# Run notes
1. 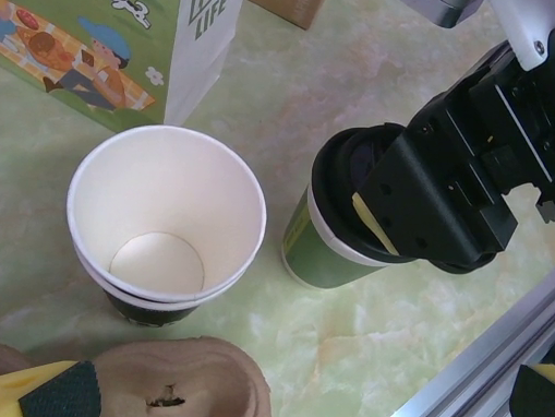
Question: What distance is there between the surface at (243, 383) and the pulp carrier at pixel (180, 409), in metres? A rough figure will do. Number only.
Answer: 0.05

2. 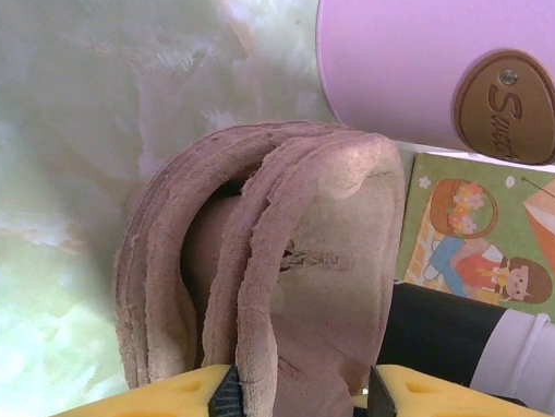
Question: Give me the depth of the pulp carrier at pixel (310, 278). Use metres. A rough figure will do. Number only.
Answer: 0.17

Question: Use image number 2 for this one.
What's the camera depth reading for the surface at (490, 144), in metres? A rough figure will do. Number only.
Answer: 0.17

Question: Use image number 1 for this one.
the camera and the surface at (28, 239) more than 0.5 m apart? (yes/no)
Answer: No.

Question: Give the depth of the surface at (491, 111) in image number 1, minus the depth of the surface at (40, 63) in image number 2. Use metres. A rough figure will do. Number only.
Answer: 0.03

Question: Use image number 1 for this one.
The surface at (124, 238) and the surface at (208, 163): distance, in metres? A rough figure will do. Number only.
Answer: 0.09

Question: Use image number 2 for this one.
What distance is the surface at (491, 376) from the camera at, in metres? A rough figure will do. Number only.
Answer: 0.19

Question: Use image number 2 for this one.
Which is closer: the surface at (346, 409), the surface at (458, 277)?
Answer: surface at (346, 409)

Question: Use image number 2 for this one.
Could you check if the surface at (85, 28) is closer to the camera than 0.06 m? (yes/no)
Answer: No.

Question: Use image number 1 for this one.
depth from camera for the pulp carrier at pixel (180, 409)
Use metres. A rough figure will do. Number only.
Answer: 0.25

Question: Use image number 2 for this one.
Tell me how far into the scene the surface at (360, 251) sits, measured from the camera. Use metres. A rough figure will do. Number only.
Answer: 0.16

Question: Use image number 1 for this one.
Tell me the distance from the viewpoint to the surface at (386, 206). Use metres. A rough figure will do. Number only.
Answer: 0.19

